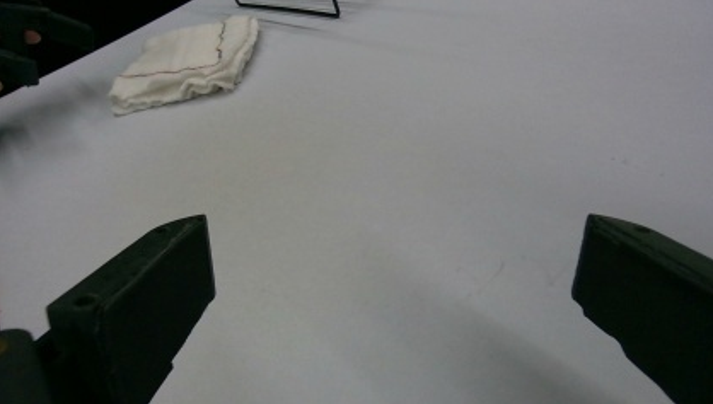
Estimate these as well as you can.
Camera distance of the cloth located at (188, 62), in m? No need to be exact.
It's roughly 0.36 m from the lens.
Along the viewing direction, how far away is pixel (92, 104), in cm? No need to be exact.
39 cm.
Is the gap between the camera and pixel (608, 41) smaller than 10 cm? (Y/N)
N
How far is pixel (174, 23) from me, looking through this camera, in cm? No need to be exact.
That's 52 cm.
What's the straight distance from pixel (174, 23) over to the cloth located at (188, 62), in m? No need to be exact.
Roughly 0.23 m in a straight line.
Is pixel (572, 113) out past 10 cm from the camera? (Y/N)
Y
